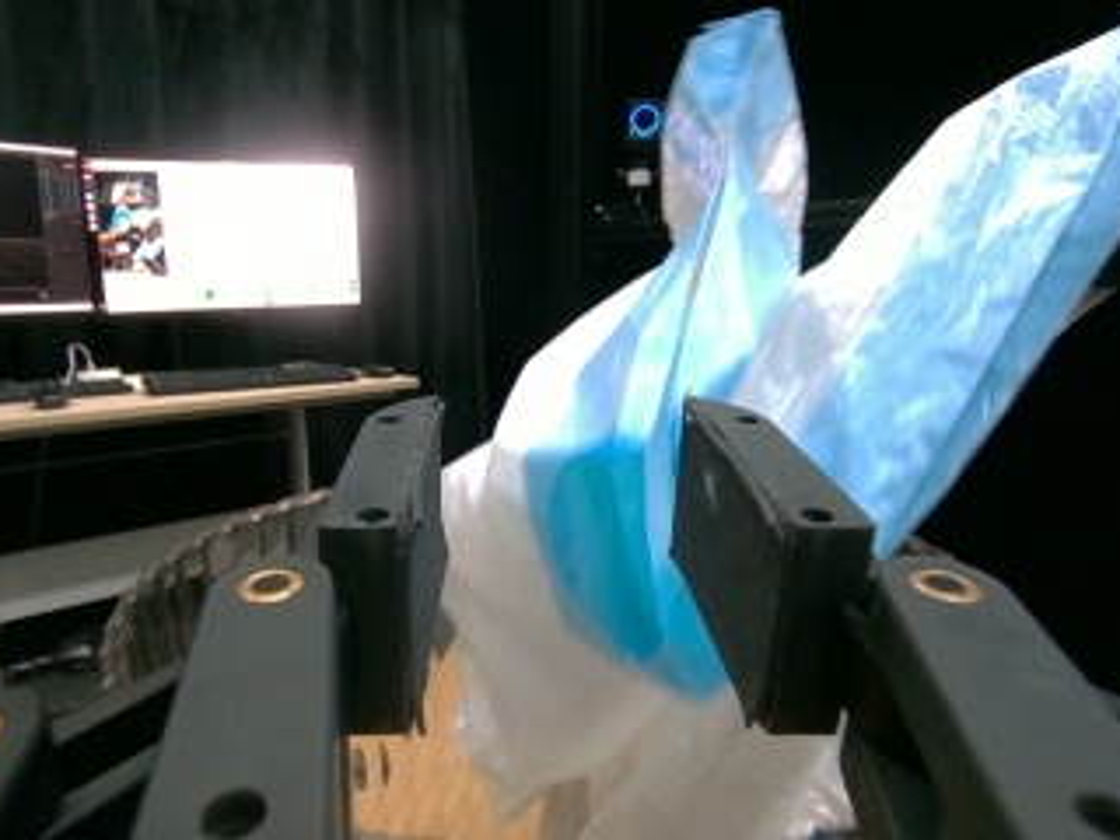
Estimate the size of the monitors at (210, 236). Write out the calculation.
Physical span ≈ 55.5 cm
Endpoints: (99, 236), (355, 236)
Apparent span = 355 - 99 = 256 px
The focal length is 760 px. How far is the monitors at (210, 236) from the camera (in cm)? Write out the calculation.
Distance from the camera = focal length × physical span / apparent span = 760 × 55.5 / 256 = 164.8 cm
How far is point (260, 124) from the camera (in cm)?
200.6
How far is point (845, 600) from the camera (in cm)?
7.5
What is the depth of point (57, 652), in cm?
187.6
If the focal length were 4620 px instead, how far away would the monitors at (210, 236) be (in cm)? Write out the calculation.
Distance from the camera = focal length × physical span / apparent span = 4620 × 55.5 / 256 = 1001.6 cm
